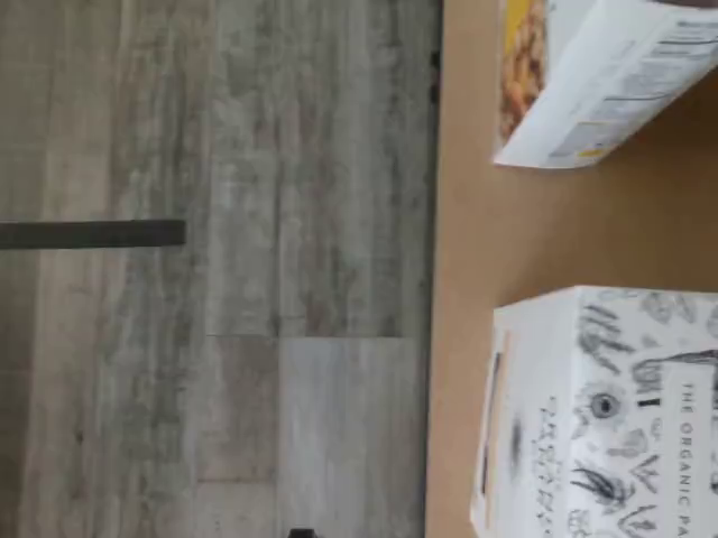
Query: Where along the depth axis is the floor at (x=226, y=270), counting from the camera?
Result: 0.466 m
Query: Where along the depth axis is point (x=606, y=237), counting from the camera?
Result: 0.385 m
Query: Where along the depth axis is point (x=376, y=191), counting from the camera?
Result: 0.468 m
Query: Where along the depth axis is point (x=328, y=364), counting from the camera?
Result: 0.458 m
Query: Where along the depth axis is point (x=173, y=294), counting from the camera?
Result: 0.466 m
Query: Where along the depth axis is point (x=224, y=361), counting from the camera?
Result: 0.460 m
